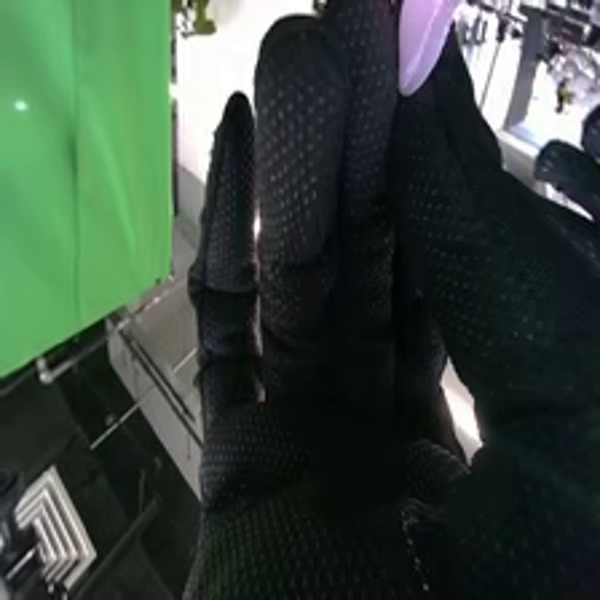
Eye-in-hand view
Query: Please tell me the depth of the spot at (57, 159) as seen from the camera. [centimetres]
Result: Roughly 110.5 centimetres from the viewpoint.
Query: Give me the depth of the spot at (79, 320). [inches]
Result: I'd say 53.5 inches.
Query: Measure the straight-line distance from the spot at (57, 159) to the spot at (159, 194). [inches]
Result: That's roughly 15.4 inches.
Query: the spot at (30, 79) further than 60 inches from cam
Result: no
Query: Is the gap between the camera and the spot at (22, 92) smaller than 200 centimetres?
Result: yes
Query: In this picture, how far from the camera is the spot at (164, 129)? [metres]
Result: The spot at (164, 129) sits about 1.347 metres away.
